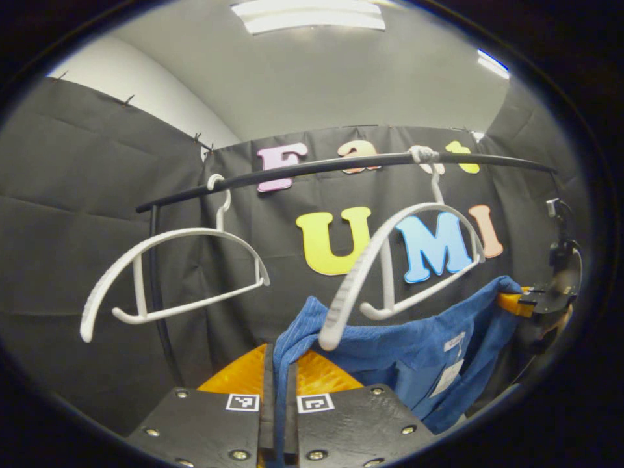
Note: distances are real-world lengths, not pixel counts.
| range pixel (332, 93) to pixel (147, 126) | 77 inches |
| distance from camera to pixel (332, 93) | 71 inches |
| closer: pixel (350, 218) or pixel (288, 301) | Pixel (288, 301) |
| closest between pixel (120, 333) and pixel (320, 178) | Pixel (120, 333) |
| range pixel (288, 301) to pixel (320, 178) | 27 inches |
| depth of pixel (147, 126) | 26 inches |
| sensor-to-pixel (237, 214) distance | 38 inches |
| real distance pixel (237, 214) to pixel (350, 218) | 21 inches |
